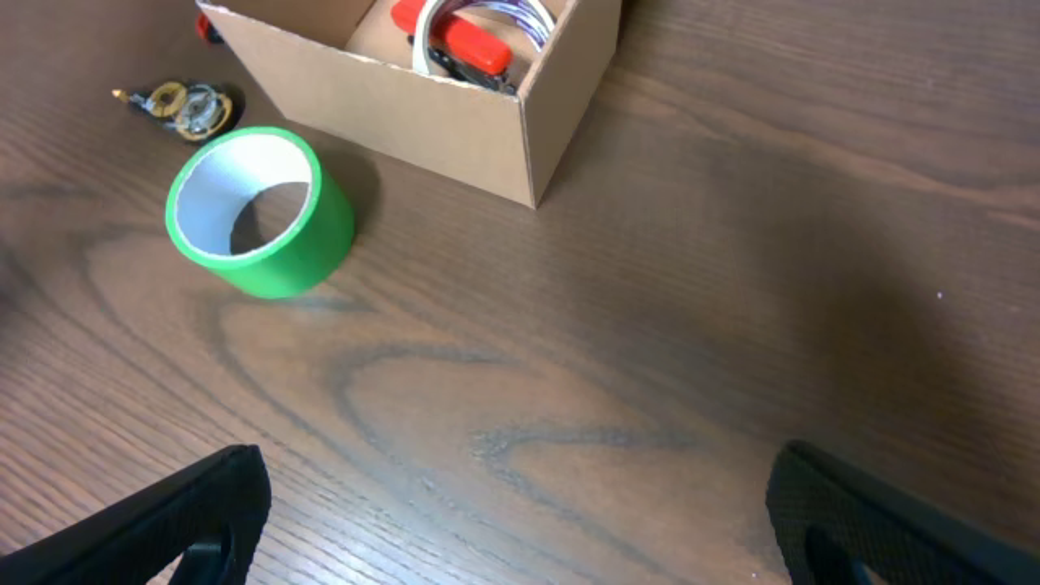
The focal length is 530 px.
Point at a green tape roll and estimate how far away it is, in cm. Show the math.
Pixel: (257, 160)
Endpoints: (198, 152), (323, 277)
Apparent size = √((323 − 198)² + (277 − 152)²) = 177 px
Physical size ≈ 9.9 cm
Distance from the camera = focal length × physical size / apparent size = 530 × 9.9 / 177 = 29.6 cm
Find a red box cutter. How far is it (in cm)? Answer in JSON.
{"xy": [475, 46], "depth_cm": 31.7}
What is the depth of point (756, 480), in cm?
25.9
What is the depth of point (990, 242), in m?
0.290
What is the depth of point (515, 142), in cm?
25.9
